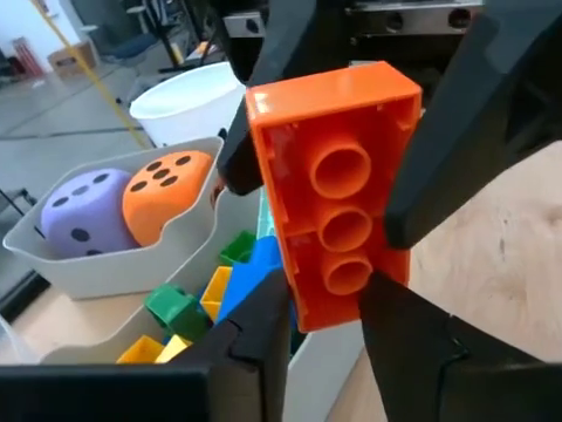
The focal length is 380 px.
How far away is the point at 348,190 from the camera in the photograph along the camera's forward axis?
0.079m

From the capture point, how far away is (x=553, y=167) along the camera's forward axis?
34.3 centimetres

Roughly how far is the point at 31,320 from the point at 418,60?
1.379 ft

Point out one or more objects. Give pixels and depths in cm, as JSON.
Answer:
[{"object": "orange brick", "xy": [326, 307], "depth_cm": 10.3}]

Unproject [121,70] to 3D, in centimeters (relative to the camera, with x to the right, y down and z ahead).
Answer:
(-191.3, -167.4, 455.8)

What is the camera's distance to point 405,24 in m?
0.120

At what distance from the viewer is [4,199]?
103.24 inches

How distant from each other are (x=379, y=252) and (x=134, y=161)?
36.9cm

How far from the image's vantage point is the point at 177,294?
0.807 feet

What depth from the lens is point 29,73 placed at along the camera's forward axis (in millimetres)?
5180

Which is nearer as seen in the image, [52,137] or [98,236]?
[98,236]

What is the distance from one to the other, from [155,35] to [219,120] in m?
4.212

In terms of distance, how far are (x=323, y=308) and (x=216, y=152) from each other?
299 mm

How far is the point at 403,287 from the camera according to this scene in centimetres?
8.9

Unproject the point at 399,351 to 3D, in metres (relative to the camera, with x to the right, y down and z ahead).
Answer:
(0.024, 0.028, 0.074)

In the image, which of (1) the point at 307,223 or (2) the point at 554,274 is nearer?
(1) the point at 307,223

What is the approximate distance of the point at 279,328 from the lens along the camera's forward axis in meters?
0.075

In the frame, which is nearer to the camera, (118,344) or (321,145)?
(321,145)
